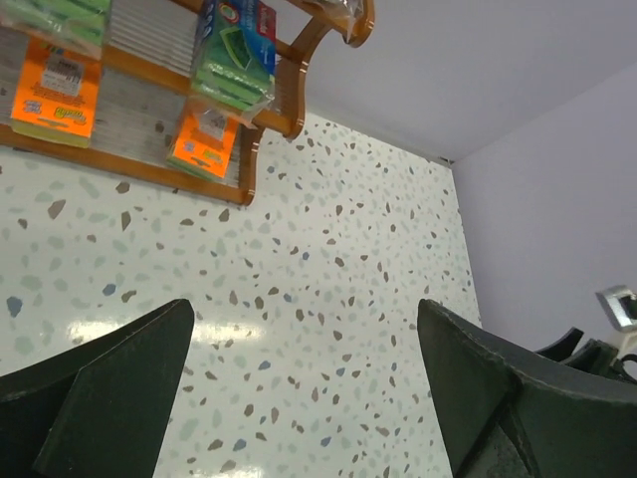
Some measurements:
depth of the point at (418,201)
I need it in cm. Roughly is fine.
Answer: ~88 centimeters.
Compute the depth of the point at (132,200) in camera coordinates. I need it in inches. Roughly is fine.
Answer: ~20 inches.
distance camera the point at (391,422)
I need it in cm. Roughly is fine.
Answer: ~64 centimeters.
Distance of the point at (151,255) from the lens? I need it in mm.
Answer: ~496 millimeters.
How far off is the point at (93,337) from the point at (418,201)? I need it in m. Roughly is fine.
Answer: ~0.68 meters.
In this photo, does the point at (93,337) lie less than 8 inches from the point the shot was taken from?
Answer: No.
